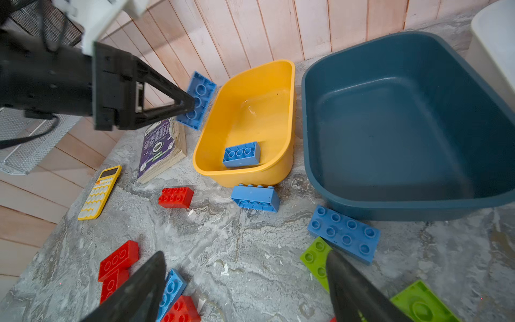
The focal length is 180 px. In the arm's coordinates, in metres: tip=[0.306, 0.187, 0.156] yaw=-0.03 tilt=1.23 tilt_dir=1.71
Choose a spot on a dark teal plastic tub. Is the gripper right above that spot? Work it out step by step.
Dark teal plastic tub: at (410, 128)
Going straight down, the gripper lands at: (301, 293)
Gap right in the picture ≈ 0.178 m
Gap up in the picture ≈ 0.155 m
Picture right, in the arm's axes = (cos(yaw), sin(yaw)) = (cos(-0.03), sin(-0.03)) = (1.000, -0.030)
Picture up, in the arm's axes = (-sin(yaw), cos(yaw)) = (0.030, 1.000)
Move = gap right × picture right + gap up × picture up = 0.178 × (1.000, -0.030) + 0.155 × (0.030, 1.000) = (0.183, 0.150) m
Goal = tip + move = (0.306, 0.187) + (0.183, 0.150) = (0.489, 0.337) m
Length of the move = √(0.183² + 0.150²) = 0.237 m
Lined up (within 0.02 m)? 0.237 ≥ 0.02, so no
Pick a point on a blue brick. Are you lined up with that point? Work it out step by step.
Blue brick: at (351, 235)
Going straight down, the gripper lands at: (301, 293)
Gap right in the picture ≈ 0.065 m
Gap up in the picture ≈ 0.040 m
Picture right, in the arm's axes = (cos(yaw), sin(yaw)) = (cos(-0.03), sin(-0.03)) = (1.000, -0.030)
Picture up, in the arm's axes = (-sin(yaw), cos(yaw)) = (0.030, 1.000)
Move = gap right × picture right + gap up × picture up = 0.065 × (1.000, -0.030) + 0.040 × (0.030, 1.000) = (0.066, 0.038) m
Goal = tip + move = (0.306, 0.187) + (0.066, 0.038) = (0.372, 0.225) m
Length of the move = √(0.066² + 0.038²) = 0.076 m
Lined up (within 0.02 m)? 0.076 ≥ 0.02, so no
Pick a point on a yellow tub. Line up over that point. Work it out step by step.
Yellow tub: at (253, 112)
Going straight down, the gripper lands at: (301, 293)
Gap right in the picture ≈ -0.036 m
Gap up in the picture ≈ 0.310 m
Picture right, in the arm's axes = (cos(yaw), sin(yaw)) = (cos(-0.03), sin(-0.03)) = (1.000, -0.030)
Picture up, in the arm's axes = (-sin(yaw), cos(yaw)) = (0.030, 1.000)
Move = gap right × picture right + gap up × picture up = -0.036 × (1.000, -0.030) + 0.310 × (0.030, 1.000) = (-0.027, 0.311) m
Goal = tip + move = (0.306, 0.187) + (-0.027, 0.311) = (0.279, 0.498) m
Length of the move = √((-0.027)² + 0.311²) = 0.312 m
Lined up before moving (within 0.02 m)? 0.312 ≥ 0.02, so no
